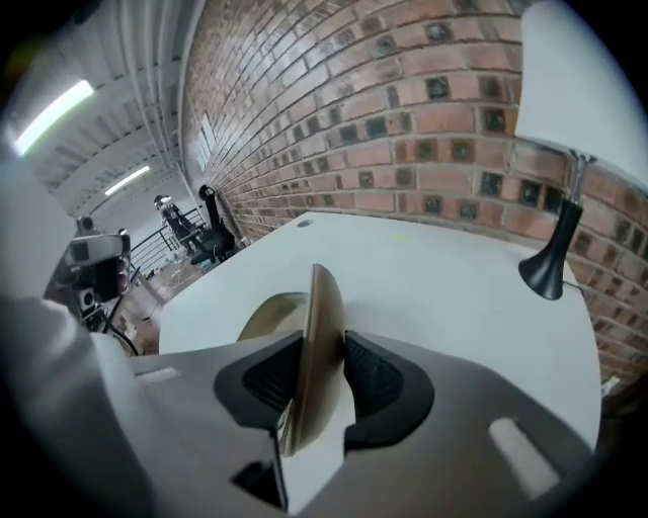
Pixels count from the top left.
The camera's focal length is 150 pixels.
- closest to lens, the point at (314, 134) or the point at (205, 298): point at (205, 298)
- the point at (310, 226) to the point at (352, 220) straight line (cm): 13.4
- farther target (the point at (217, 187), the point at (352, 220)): point at (217, 187)
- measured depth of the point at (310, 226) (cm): 47.6
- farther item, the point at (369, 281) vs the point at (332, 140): point at (332, 140)
